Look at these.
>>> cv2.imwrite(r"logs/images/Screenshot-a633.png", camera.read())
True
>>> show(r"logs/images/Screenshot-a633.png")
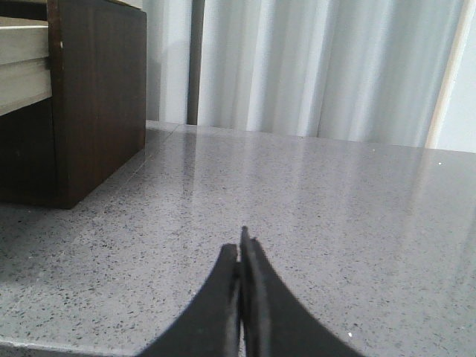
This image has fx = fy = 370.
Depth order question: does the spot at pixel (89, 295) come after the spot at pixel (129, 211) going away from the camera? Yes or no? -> no
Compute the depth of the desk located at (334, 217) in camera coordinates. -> 42.2 cm
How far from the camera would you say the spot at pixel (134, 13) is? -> 49.3 cm
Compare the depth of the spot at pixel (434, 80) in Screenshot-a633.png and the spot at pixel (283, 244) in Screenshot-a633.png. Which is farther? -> the spot at pixel (434, 80) in Screenshot-a633.png
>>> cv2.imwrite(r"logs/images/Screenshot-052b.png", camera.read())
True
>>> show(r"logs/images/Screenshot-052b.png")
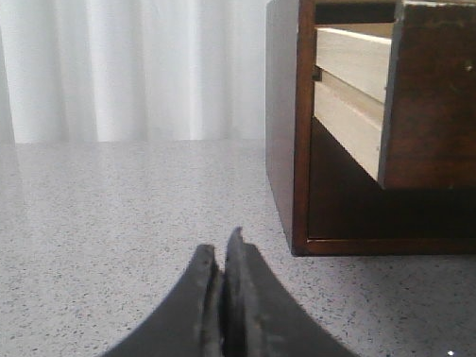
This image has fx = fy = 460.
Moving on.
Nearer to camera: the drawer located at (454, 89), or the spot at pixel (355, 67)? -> the drawer located at (454, 89)
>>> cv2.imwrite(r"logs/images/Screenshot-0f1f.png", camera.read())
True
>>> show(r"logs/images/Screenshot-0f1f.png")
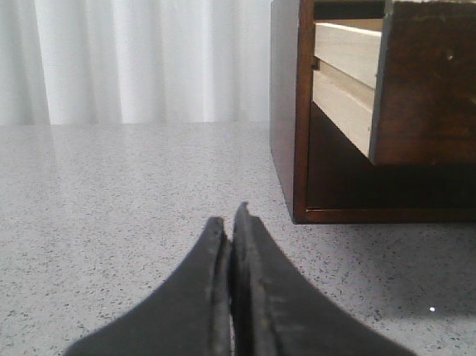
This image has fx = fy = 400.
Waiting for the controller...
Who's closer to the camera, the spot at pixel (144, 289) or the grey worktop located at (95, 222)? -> the spot at pixel (144, 289)
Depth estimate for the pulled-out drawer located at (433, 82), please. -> 18.3 cm
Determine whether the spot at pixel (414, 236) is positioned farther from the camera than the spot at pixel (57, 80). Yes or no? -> no
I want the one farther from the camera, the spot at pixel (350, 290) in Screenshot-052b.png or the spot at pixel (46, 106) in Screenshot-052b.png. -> the spot at pixel (46, 106) in Screenshot-052b.png
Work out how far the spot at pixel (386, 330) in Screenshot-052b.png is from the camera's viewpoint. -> 28.5 cm
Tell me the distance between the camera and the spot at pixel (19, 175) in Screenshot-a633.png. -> 36.4 cm
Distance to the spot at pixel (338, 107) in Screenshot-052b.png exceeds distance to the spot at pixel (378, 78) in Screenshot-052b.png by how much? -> 7.4 cm
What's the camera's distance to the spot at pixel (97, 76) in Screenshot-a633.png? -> 39.6 cm
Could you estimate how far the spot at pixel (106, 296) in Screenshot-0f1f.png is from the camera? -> 28.3 cm
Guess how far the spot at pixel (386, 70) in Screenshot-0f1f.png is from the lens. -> 18.3 cm
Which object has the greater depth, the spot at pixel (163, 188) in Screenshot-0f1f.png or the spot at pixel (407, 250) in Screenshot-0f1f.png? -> the spot at pixel (163, 188) in Screenshot-0f1f.png
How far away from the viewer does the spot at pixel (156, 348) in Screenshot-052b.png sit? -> 6.8 cm
